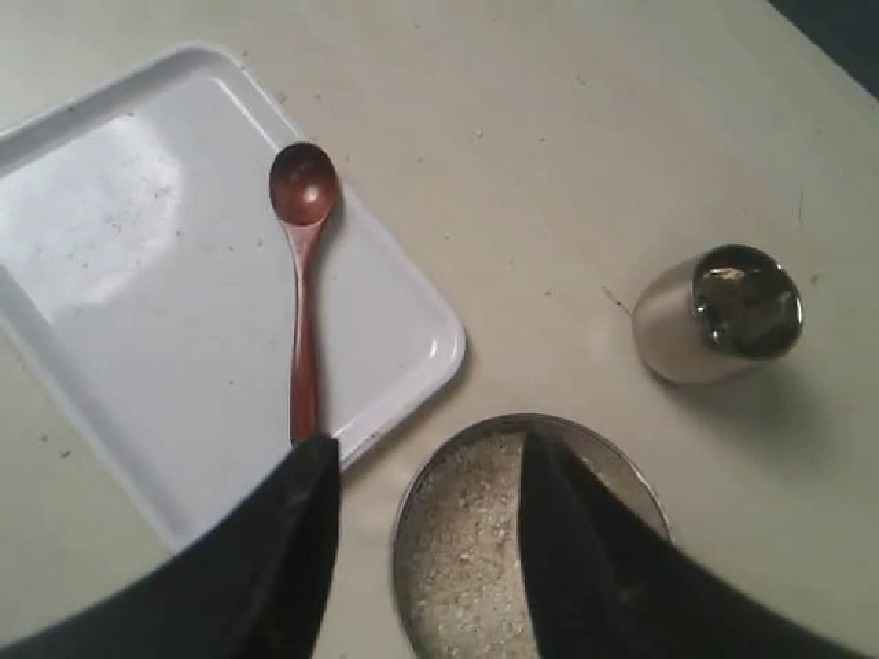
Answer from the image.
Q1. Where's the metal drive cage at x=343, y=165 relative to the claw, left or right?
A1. I don't see the metal drive cage anywhere in the frame.

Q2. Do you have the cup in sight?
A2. Yep

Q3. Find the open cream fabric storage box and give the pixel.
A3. I can't answer that: there isn't an open cream fabric storage box in the photo.

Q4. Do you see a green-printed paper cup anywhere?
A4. Nope

